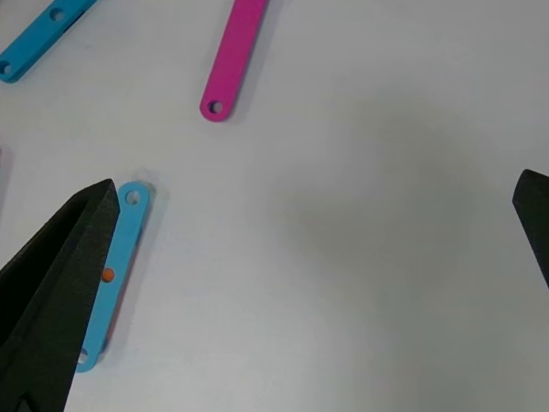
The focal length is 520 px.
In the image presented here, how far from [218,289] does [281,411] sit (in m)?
0.083

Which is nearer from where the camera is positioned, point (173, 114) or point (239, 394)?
point (239, 394)

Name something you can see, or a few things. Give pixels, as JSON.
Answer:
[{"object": "blue strip", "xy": [118, 265]}]

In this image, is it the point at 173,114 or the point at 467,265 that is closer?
the point at 467,265

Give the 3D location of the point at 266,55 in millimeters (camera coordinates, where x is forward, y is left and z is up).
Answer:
(349, 5, 102)

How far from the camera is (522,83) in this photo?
13.32 inches

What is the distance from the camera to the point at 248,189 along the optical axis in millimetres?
333

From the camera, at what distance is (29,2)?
36.3 cm

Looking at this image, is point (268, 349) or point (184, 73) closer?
point (268, 349)

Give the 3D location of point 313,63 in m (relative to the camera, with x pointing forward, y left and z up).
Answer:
(0.347, -0.026, 0.095)

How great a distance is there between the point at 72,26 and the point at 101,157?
0.319 ft

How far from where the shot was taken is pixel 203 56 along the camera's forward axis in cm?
35.1

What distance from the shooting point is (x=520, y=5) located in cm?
34.8

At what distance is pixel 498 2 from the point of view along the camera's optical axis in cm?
34.9

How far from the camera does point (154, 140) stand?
34.2cm

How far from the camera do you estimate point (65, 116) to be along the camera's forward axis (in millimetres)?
347

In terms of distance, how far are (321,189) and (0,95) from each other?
0.227 meters

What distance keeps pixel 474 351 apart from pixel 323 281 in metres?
0.100
